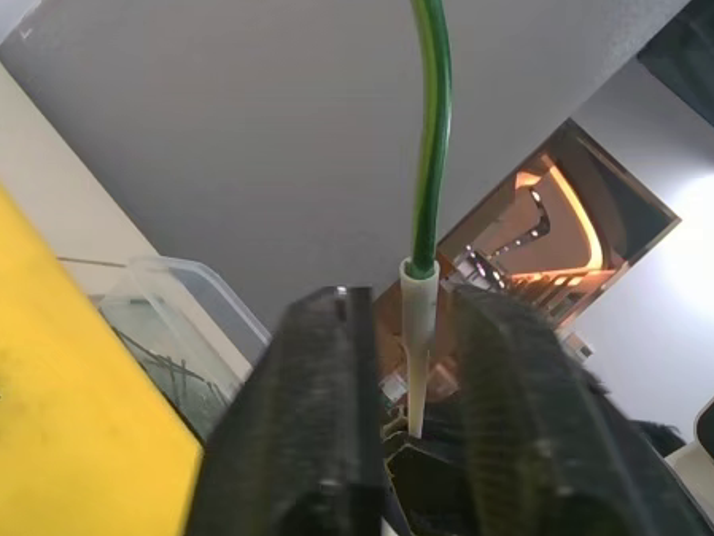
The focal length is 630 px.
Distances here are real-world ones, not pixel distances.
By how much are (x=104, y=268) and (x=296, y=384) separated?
1.567 ft

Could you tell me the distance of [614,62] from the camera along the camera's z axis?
0.85 metres

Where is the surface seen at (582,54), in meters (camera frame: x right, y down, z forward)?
(0.302, -0.284, 0.836)

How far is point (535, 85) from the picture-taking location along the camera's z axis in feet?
2.75

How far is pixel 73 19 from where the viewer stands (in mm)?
733

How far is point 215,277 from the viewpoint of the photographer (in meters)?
0.53

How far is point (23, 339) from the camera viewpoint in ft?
1.04

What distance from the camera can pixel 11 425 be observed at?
26.4 centimetres

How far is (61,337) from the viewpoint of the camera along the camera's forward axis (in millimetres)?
347

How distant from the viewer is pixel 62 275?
0.40m

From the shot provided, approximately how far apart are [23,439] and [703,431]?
0.25 meters

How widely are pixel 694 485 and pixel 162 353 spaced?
1.053 ft

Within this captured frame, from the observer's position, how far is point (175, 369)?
0.40 m

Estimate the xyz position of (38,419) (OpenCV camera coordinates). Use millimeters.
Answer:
(-143, 68, 281)

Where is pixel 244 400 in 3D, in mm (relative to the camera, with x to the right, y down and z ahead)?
(-12, 14, 68)
